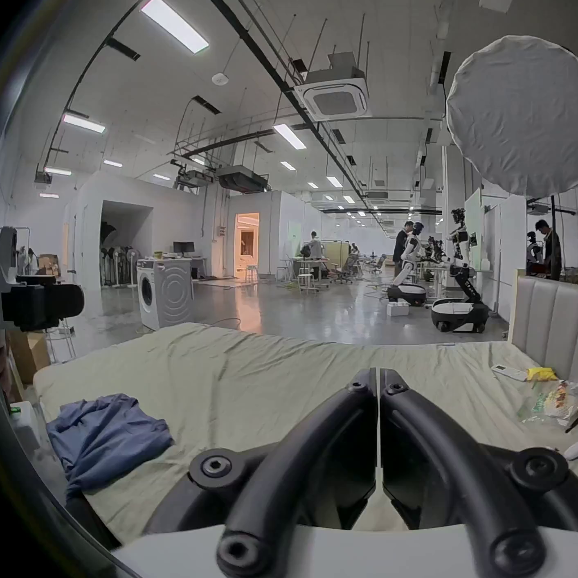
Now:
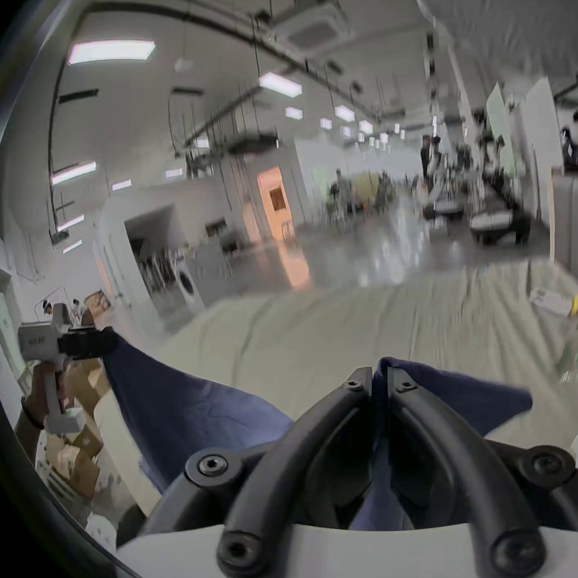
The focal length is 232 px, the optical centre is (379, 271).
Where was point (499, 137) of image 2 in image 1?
[472, 234]
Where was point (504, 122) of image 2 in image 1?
[478, 222]
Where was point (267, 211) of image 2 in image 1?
[235, 251]
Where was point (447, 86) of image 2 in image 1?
[432, 180]
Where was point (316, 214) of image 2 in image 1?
[282, 268]
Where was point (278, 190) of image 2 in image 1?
[251, 234]
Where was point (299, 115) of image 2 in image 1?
[292, 169]
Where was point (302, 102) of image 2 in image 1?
[300, 158]
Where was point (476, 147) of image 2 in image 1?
[449, 240]
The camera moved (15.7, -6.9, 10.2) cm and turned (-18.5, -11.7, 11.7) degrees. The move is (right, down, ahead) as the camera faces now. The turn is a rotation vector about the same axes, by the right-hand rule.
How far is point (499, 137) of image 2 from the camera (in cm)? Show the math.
Match in image 1: (472, 234)
Lens distortion: too large to triangulate
Estimated depth ≈ 200.9 cm
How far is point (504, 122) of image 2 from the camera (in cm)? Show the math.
Match in image 1: (478, 222)
Lens distortion: too large to triangulate
Estimated depth ≈ 273.9 cm
